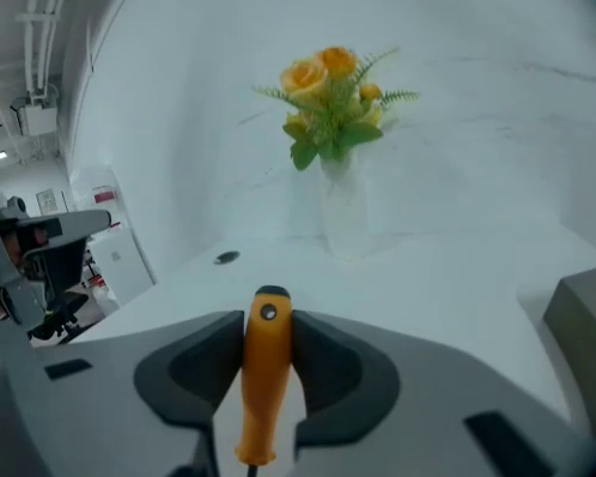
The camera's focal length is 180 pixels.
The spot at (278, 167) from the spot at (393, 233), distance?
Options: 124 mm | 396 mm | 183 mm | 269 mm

269 mm

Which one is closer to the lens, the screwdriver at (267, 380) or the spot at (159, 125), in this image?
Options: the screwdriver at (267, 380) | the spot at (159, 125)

the screwdriver at (267, 380)

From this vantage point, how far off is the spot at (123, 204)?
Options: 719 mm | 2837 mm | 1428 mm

719 mm

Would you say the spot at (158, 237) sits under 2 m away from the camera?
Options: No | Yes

Yes

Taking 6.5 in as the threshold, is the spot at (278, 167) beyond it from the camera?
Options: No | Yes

Yes

